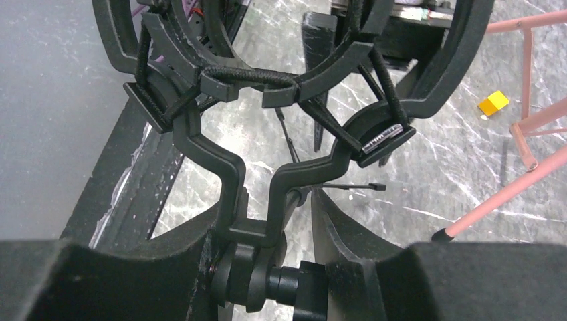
What is the depth value of the swivel joint near [267, 267]?
[A] 0.010m
[B] 0.045m
[C] 0.095m
[D] 0.021m
C

Can you see whether the spot at pixel [510, 19] or the spot at pixel [98, 240] is farther from the camera?
[A] the spot at pixel [510, 19]
[B] the spot at pixel [98, 240]
A

please estimate depth for the yellow block near [493, 102]
[A] 0.443m
[B] 0.683m
A

From this vantage point, how far off is the spot at pixel [493, 233]?
[A] 0.832m
[B] 0.412m
B

What is the distance between the swivel joint near [267, 267] and the yellow block near [493, 102], measured point to point?
[A] 0.339m
[B] 0.235m
[C] 0.490m
[D] 0.162m
C

What is the distance between the camera and the spot at pixel [480, 63]?
[A] 0.493m
[B] 1.842m
[C] 1.187m
[D] 0.765m
A

Looking at this photo, what's the depth of the spot at pixel [538, 59]?
[A] 0.497m
[B] 0.887m
A

